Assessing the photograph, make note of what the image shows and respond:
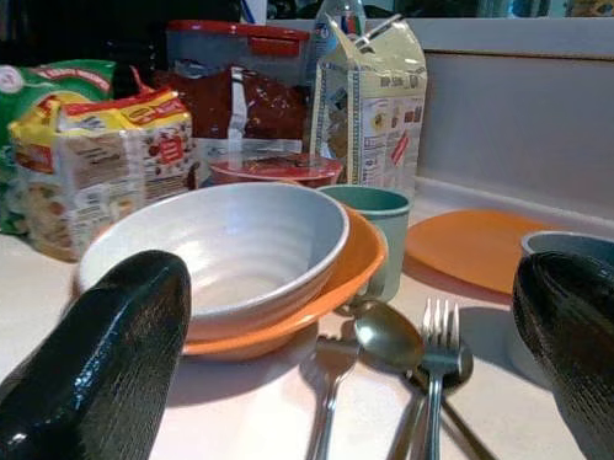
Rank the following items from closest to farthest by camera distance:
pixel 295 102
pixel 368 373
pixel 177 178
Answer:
pixel 368 373 < pixel 177 178 < pixel 295 102

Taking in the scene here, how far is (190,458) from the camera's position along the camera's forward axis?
238 mm

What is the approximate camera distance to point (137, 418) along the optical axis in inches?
2.95

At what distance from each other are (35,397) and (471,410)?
263 mm

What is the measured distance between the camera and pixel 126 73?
573 millimetres

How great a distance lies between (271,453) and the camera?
0.797 ft

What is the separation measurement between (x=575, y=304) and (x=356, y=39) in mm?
589

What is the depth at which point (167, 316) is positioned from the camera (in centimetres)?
8.8

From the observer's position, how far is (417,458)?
0.24 meters

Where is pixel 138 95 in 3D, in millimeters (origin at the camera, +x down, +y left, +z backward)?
(-134, 167, -498)

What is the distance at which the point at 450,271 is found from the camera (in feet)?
1.42

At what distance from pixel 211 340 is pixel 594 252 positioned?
26.2 centimetres

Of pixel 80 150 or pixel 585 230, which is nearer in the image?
pixel 80 150

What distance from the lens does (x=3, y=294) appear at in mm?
387

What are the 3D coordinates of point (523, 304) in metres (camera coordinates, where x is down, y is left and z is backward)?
(0.014, -0.042, -0.095)

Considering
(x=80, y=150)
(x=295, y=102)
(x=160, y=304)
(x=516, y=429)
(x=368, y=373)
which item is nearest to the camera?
(x=160, y=304)

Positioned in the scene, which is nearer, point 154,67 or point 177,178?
point 177,178

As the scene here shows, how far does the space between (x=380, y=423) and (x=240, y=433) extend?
74 mm

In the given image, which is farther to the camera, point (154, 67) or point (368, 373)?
point (154, 67)

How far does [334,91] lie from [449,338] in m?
0.33

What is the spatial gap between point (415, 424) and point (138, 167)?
13.22 inches

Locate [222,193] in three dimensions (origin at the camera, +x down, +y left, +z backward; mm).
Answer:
(-27, 64, -381)

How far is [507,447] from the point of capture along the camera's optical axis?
248 mm
